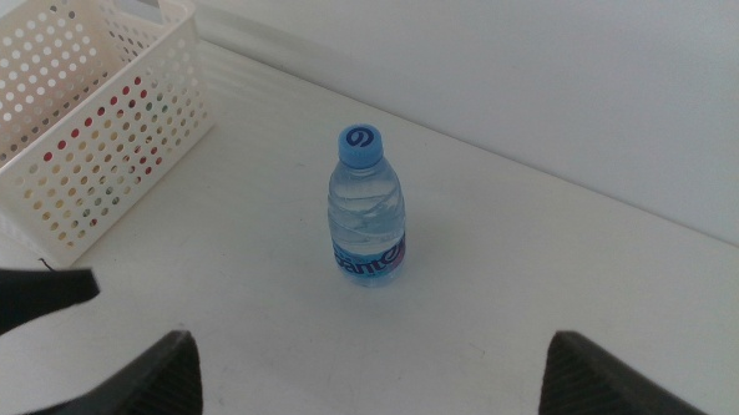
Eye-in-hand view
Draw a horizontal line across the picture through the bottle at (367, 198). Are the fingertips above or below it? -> below
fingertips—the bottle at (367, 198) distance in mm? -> 308 millimeters
